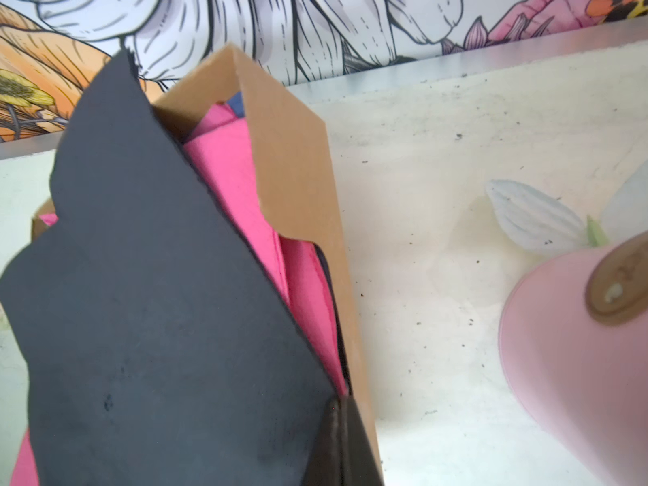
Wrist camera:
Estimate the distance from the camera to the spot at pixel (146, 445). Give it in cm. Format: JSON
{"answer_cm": 12.7}
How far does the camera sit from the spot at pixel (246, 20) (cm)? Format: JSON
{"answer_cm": 18.2}
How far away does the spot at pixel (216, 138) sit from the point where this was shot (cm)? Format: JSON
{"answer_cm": 10.9}
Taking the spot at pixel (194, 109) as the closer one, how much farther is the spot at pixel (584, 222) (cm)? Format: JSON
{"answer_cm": 3.4}
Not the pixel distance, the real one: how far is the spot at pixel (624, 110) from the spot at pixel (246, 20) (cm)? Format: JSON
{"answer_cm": 23.9}
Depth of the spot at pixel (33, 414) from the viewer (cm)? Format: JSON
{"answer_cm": 16.8}
